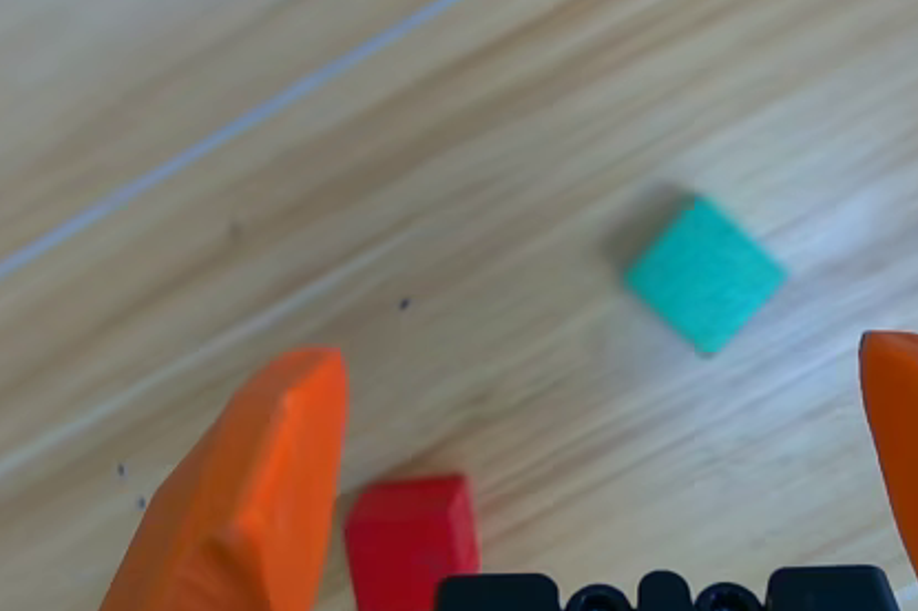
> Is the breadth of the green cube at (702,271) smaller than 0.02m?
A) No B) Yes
A
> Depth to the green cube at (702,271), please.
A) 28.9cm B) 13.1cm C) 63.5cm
A
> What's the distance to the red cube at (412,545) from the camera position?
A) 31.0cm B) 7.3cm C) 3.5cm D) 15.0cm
A
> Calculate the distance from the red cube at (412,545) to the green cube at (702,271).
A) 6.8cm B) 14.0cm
B
